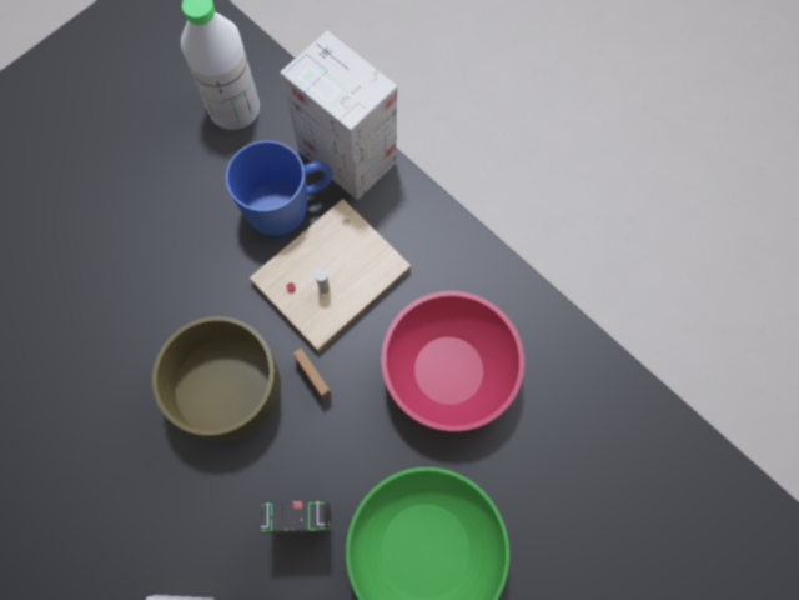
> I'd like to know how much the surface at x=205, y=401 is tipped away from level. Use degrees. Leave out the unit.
0
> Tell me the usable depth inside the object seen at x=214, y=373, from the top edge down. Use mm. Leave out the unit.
62
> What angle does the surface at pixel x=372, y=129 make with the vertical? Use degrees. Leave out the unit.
0
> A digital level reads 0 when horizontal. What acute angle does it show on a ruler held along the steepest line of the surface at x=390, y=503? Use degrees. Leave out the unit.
41
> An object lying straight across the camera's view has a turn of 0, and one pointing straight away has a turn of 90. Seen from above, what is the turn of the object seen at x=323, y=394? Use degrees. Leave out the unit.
55
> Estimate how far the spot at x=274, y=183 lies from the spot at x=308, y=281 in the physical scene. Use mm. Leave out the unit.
139
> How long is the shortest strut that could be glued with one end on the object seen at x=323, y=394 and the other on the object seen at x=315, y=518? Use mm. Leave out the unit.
110
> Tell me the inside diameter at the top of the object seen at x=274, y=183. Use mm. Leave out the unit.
81
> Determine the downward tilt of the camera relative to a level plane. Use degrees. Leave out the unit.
72
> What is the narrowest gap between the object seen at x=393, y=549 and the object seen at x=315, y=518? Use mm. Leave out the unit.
21
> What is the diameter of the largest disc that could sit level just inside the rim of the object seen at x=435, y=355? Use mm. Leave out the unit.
139
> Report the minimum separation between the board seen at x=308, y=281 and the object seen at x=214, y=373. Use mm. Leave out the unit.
39
